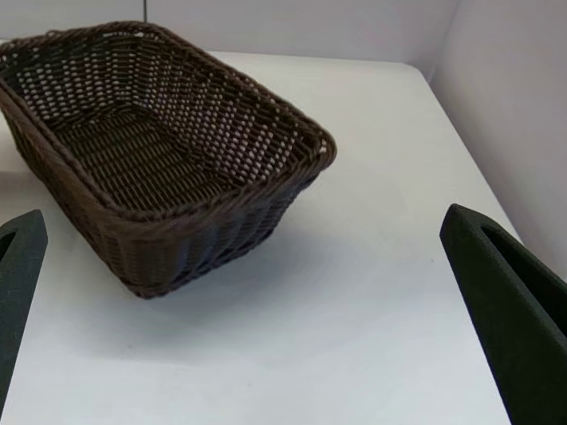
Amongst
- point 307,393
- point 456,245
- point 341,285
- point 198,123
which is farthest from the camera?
point 198,123

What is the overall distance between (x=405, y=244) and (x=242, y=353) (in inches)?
7.41

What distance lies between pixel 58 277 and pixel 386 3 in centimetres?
55.5

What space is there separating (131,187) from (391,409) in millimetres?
277

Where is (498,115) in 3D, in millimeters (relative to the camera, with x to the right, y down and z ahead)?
(228, -104, 611)

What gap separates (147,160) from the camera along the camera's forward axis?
48.2 cm

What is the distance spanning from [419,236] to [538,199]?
137mm

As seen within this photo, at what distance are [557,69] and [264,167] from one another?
289 mm

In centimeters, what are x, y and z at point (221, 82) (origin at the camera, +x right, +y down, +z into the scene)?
(-5.8, -11.7, 47.2)

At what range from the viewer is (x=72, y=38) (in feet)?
1.60

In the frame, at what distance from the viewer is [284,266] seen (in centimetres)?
41.7

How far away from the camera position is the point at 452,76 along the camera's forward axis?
28.54 inches

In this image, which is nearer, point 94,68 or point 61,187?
point 61,187

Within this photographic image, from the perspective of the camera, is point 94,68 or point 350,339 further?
point 94,68

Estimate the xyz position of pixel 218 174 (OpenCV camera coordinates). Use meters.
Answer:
(-0.062, -0.035, 0.481)

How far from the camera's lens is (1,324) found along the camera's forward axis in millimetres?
87

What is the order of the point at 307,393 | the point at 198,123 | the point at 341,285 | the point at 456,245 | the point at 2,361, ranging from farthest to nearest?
the point at 198,123 → the point at 341,285 → the point at 307,393 → the point at 456,245 → the point at 2,361

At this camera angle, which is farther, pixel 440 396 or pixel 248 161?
pixel 248 161

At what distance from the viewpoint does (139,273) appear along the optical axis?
341 millimetres

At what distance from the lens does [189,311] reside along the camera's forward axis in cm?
36.6

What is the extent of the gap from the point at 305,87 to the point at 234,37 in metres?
0.13

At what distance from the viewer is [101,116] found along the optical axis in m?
0.53

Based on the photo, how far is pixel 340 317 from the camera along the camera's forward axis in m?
0.39
